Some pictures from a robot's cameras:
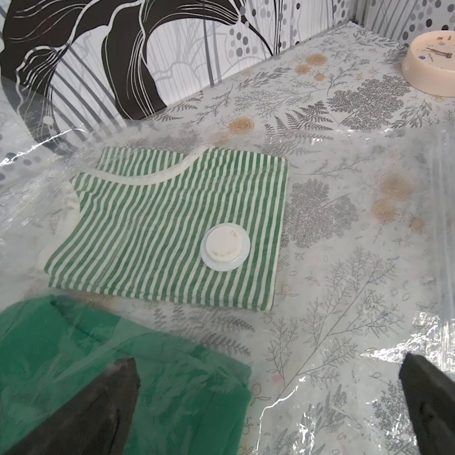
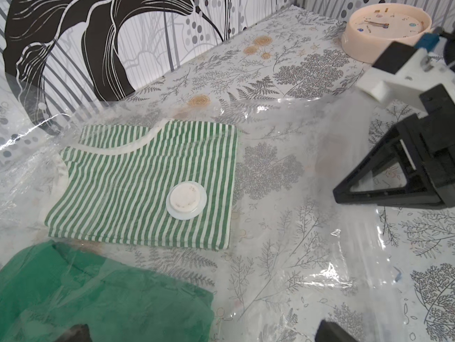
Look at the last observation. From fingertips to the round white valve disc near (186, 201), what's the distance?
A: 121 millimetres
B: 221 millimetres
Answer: B
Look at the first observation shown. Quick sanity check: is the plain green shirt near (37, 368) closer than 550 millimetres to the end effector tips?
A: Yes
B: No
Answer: A
